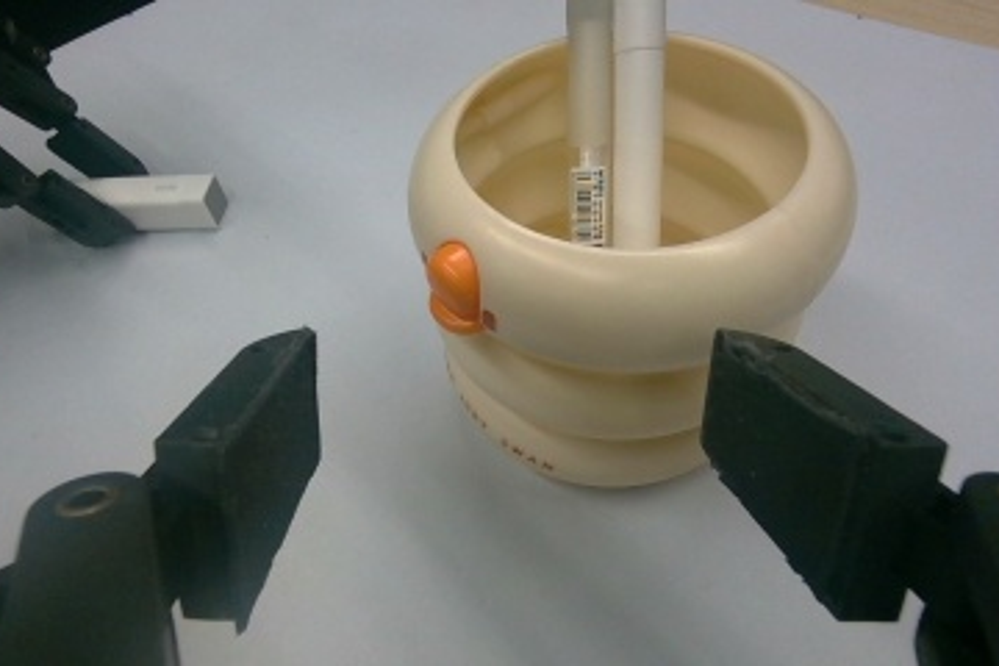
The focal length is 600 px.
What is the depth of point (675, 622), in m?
0.164
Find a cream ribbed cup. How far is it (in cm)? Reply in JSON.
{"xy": [634, 278], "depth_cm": 11.3}
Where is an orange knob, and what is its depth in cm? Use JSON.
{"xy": [450, 287], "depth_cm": 12.7}
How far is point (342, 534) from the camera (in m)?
0.191
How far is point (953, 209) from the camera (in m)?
0.233
